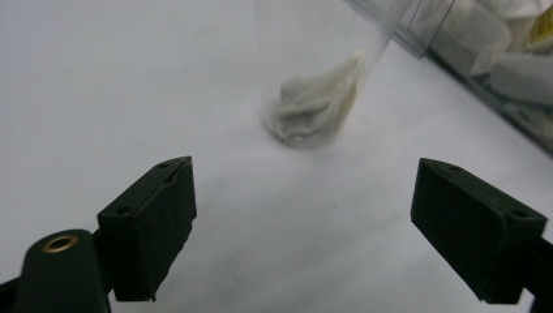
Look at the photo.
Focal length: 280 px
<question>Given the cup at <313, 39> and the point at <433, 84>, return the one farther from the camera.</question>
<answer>the point at <433, 84></answer>
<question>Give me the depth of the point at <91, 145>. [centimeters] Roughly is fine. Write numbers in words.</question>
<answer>fifteen centimetres</answer>
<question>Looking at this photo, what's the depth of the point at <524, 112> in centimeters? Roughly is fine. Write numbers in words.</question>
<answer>seventeen centimetres</answer>
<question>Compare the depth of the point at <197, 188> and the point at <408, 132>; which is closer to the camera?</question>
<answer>the point at <197, 188></answer>
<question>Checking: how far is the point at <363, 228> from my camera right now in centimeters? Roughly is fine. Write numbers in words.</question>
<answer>thirteen centimetres</answer>
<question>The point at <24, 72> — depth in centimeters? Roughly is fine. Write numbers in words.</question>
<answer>seventeen centimetres</answer>
